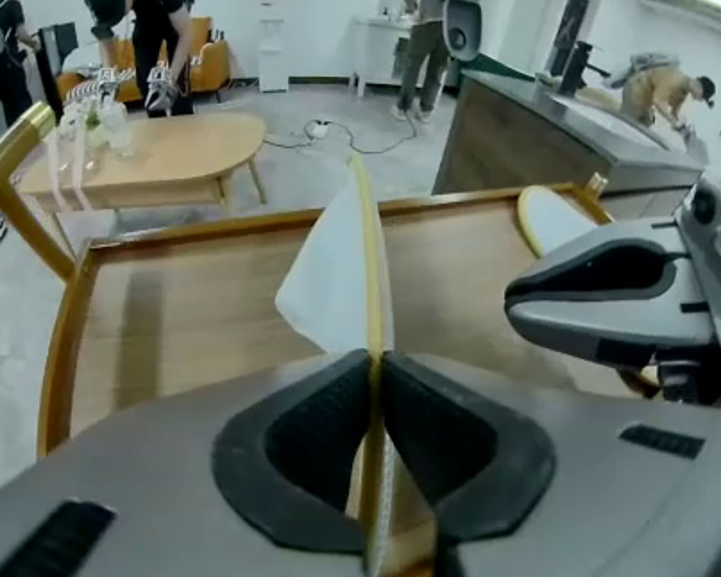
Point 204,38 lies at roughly 66.9 inches from the camera.
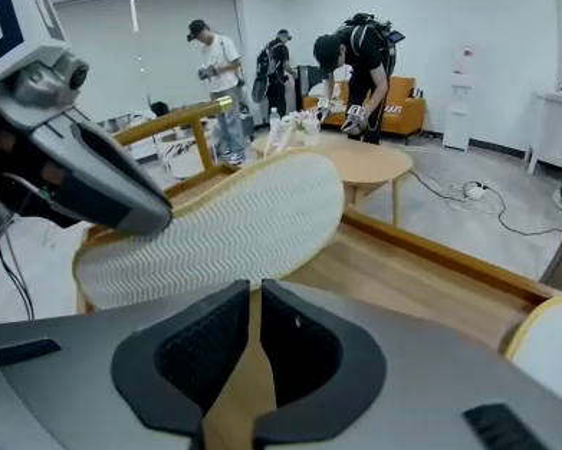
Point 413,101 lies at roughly 86.8 inches from the camera.
